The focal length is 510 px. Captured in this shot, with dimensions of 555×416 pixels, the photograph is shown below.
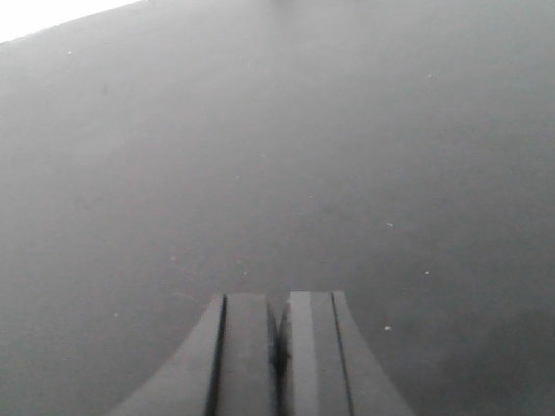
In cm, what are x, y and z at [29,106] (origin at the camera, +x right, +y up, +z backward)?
(-28.4, 11.7, -58.3)

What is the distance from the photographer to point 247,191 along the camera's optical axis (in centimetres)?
36.2

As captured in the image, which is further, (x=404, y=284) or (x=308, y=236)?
(x=308, y=236)

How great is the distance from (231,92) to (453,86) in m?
0.203

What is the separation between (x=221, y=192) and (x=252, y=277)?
0.091 m

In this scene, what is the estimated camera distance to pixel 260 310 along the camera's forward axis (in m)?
0.105

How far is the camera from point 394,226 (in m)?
0.300

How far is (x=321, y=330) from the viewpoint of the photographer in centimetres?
9.8

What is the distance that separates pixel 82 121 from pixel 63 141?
0.035 m

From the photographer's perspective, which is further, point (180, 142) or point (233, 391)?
point (180, 142)

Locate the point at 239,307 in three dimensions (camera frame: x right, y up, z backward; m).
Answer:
(-0.008, -0.021, -0.107)

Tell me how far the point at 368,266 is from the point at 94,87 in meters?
0.423

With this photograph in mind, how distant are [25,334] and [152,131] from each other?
0.709 ft

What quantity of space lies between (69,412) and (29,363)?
0.160 ft

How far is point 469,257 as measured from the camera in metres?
0.271

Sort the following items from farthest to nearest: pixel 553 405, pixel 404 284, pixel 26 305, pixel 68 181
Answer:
pixel 68 181 → pixel 26 305 → pixel 404 284 → pixel 553 405

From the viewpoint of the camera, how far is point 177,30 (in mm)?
649

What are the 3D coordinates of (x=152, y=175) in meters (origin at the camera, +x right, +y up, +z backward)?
(-0.101, 0.026, -0.409)

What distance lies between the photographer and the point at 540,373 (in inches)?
8.53

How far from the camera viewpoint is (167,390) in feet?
0.265

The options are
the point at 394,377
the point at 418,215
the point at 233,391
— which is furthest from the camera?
the point at 418,215

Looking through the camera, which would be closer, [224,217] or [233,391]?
[233,391]

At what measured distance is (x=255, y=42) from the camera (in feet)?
1.832
